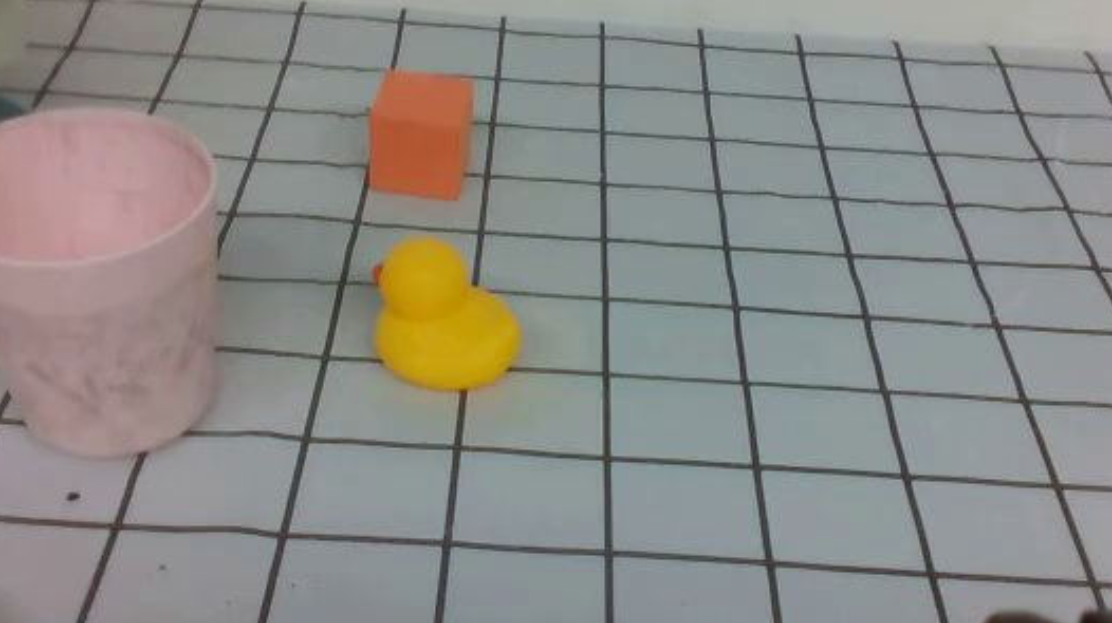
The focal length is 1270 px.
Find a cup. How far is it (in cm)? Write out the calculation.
Pixel: (70, 218)
Edges: (68, 110), (68, 450)
Apparent size = 450 - 110 = 340 px
Actual size ~ 9.8 cm
Distance from the camera = focal length * actual size / apparent size = 1270 * 9.8 / 340 = 36.6 cm
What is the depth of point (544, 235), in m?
0.461
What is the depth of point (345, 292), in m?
0.429
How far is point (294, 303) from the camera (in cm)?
42.3
